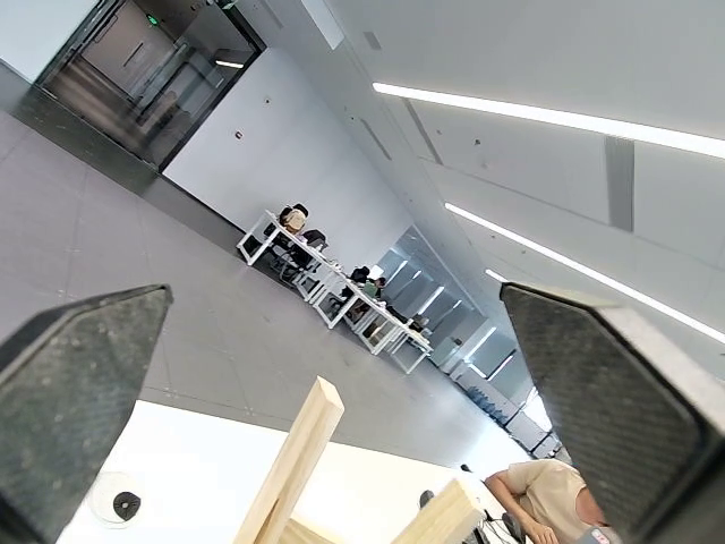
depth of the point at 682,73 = 1.5 metres
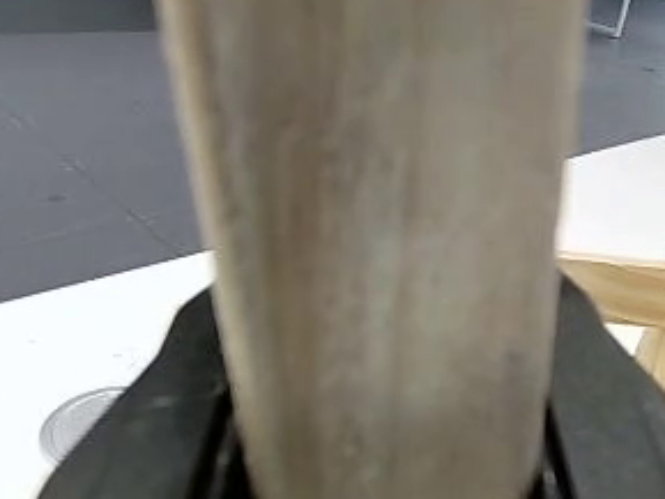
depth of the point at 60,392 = 0.4 metres
